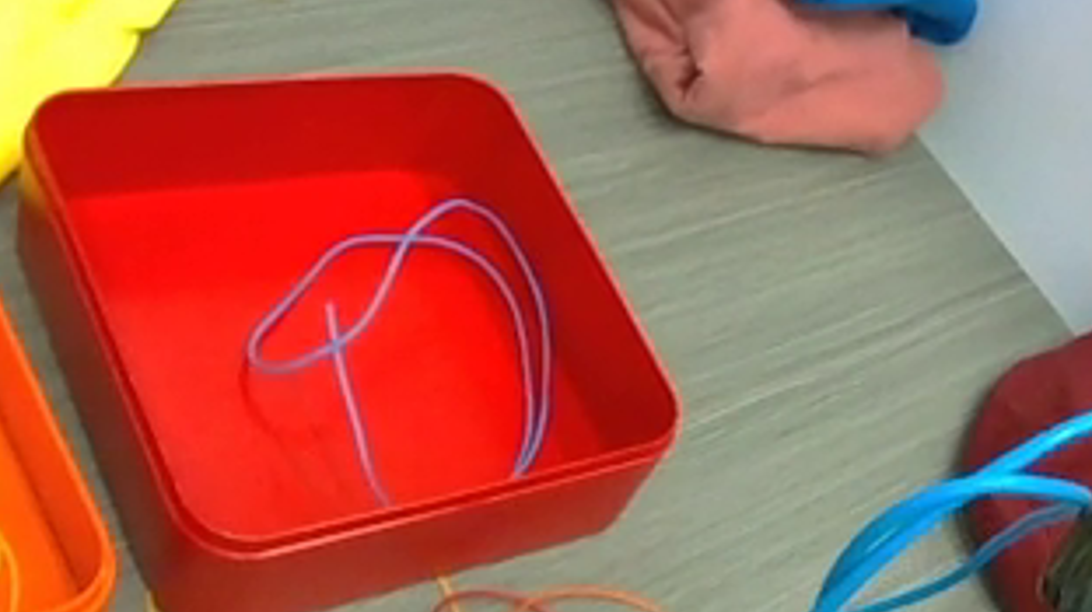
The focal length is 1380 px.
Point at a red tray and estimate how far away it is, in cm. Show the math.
Location: (187, 201)
Endpoints: (73, 385), (588, 241)
Span in pixels = √((588 − 73)² + (385 − 241)²) = 535 px
Real span ≈ 19.3 cm
Depth = focal length × real span / span in pixels = 1380 × 19.3 / 535 = 49.8 cm
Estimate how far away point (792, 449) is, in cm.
59.4
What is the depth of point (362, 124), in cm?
53.9
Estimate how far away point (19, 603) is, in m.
0.41
